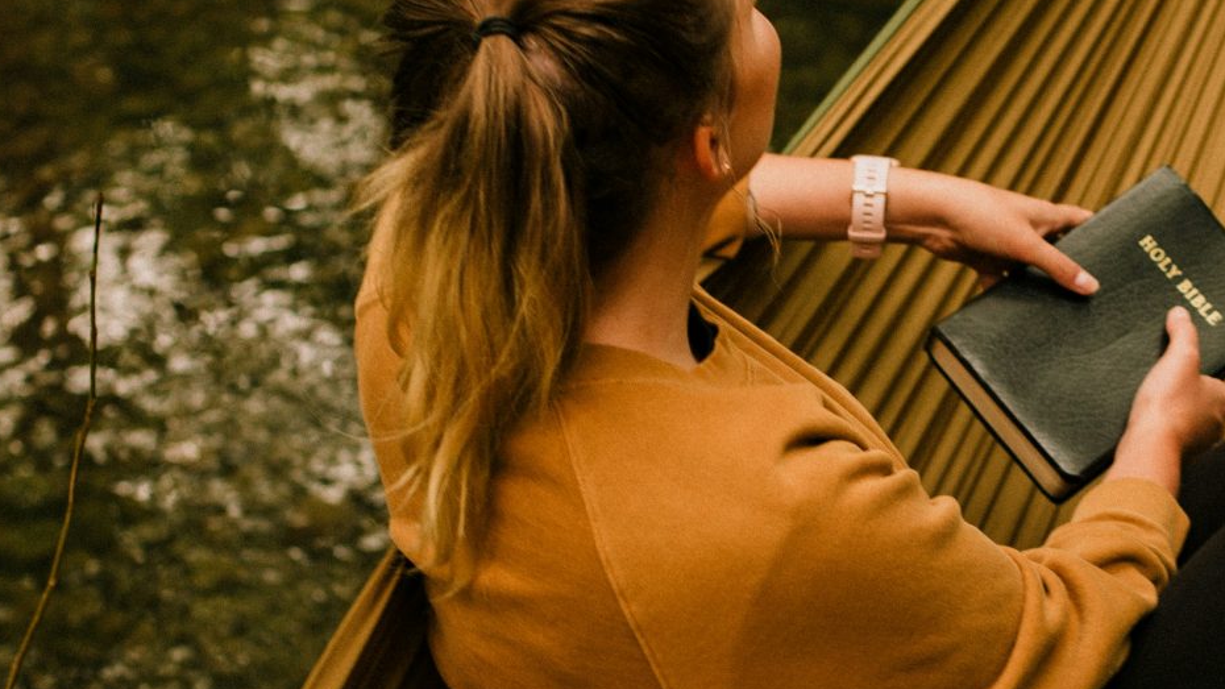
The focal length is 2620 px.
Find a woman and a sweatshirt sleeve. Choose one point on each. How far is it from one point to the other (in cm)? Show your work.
Woman: at (914, 667), depth ~ 154.2 cm
Sweatshirt sleeve: at (870, 610), depth ~ 151.9 cm
Gap across the image ~ 4.3 cm
Depth gap = 154.2 - 151.9 = 2.3 cm
Straight-line distance = sqrt(gap across the image**2 + depth gap**2) = sqrt(4.3**2 + 2.3**2) = 4.9 cm
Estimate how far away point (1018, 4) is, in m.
2.171
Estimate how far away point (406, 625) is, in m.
1.594
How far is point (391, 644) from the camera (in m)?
1.591
